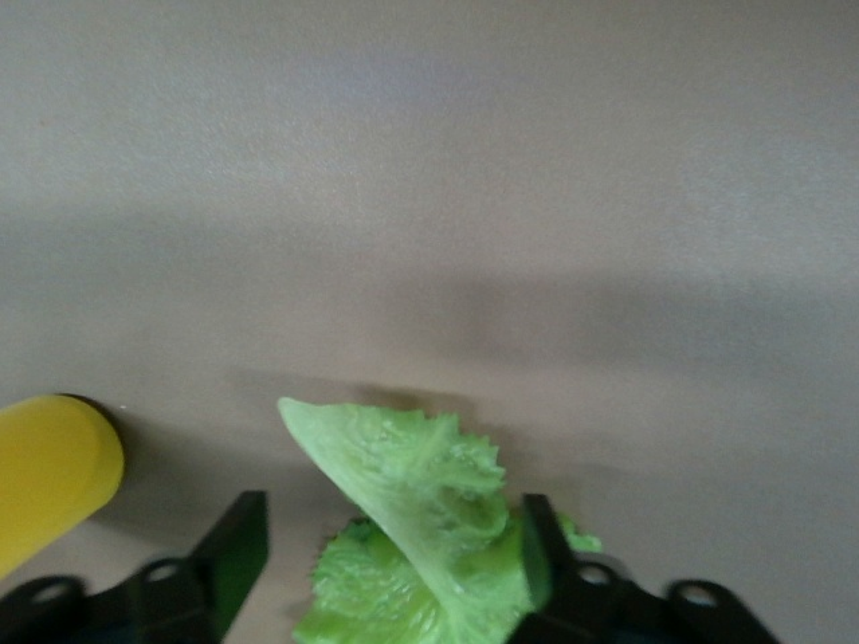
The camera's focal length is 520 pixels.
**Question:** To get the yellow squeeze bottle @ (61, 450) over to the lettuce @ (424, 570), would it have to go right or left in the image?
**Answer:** right

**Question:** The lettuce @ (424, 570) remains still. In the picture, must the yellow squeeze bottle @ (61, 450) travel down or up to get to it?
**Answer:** down

